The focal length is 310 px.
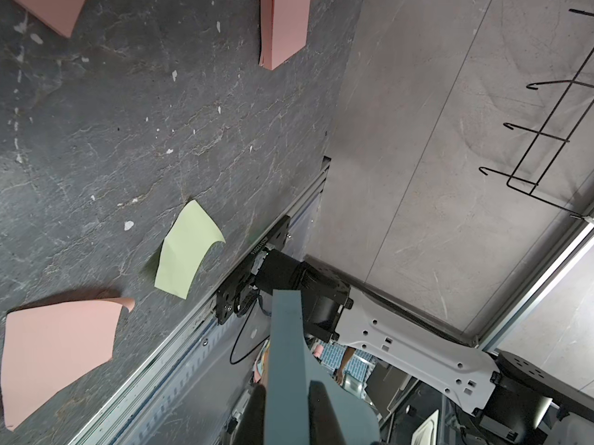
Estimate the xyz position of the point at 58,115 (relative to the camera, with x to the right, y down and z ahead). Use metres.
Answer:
(-0.110, -0.046, 0.141)

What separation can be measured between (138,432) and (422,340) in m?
0.338

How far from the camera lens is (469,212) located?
2.074ft

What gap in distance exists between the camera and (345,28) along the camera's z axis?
0.467 m

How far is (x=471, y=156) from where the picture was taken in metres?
0.585

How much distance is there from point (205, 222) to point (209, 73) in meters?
0.122

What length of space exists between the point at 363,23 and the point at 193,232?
488mm

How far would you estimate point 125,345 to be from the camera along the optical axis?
0.253 meters

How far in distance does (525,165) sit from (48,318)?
2.221ft

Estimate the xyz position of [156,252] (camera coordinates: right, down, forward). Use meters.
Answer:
(-0.113, 0.023, 0.246)

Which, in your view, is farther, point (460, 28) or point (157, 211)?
point (460, 28)

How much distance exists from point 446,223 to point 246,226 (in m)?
0.459

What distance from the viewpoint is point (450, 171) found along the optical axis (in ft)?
2.009

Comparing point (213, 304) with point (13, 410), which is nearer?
point (13, 410)

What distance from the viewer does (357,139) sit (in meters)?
0.662

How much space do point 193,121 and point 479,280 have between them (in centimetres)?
68.5

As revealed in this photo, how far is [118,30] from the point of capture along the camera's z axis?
0.498ft

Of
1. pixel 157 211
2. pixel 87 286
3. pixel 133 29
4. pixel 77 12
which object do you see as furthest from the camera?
pixel 157 211

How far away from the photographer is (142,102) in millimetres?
180

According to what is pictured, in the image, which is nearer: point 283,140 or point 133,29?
point 133,29

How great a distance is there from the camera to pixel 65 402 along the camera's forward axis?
0.702 feet

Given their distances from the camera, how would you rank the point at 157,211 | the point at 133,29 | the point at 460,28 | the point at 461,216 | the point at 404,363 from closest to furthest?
1. the point at 133,29
2. the point at 157,211
3. the point at 404,363
4. the point at 460,28
5. the point at 461,216

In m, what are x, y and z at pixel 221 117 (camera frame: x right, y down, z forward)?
(-0.063, -0.082, 0.258)
